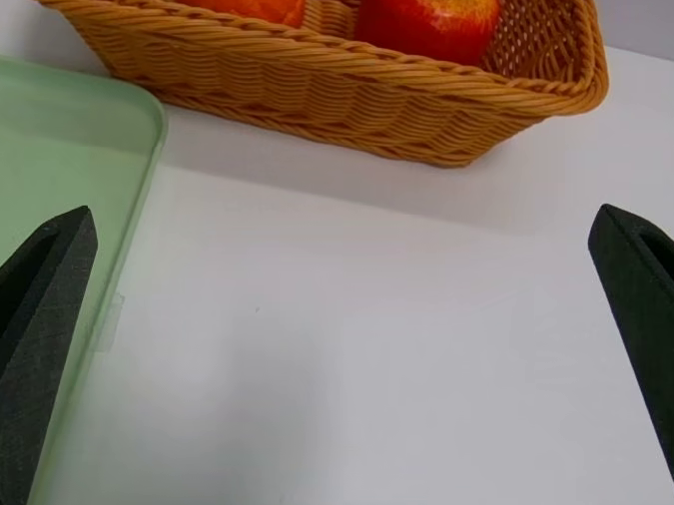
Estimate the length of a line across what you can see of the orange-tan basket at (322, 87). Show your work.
Physical span: about 26.3 cm
Edge pixels: (77, 28), (598, 28)
Span in the image = 598 - 77 = 521 px
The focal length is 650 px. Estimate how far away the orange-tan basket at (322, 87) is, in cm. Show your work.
Distance from the camera = focal length * physical span / span in the image = 650 * 26.3 / 521 = 32.8 cm
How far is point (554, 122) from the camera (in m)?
0.425
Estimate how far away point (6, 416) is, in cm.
8.0
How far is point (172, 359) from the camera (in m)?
0.290
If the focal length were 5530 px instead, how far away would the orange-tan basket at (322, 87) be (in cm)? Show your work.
Distance from the camera = focal length * physical span / span in the image = 5530 * 26.3 / 521 = 279.2 cm
